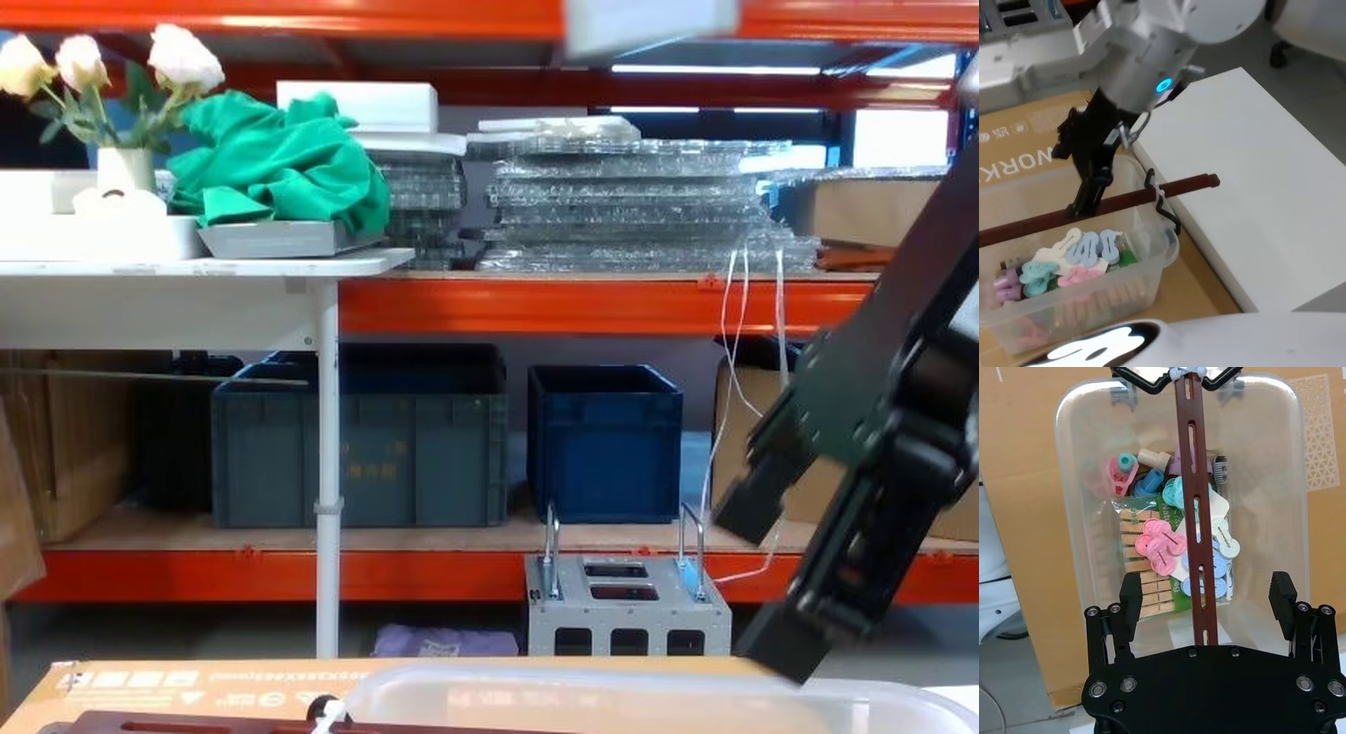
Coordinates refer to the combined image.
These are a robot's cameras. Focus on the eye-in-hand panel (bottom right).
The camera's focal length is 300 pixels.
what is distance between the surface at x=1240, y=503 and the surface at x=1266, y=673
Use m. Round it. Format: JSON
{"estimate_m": 0.28}

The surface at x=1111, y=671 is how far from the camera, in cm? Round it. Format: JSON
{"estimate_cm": 12}

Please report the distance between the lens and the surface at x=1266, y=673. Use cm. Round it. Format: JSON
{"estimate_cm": 11}

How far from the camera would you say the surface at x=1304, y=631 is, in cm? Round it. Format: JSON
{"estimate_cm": 14}

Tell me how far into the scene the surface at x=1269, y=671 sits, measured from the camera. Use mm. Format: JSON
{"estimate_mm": 110}

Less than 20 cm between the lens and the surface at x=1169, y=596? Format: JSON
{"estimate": false}

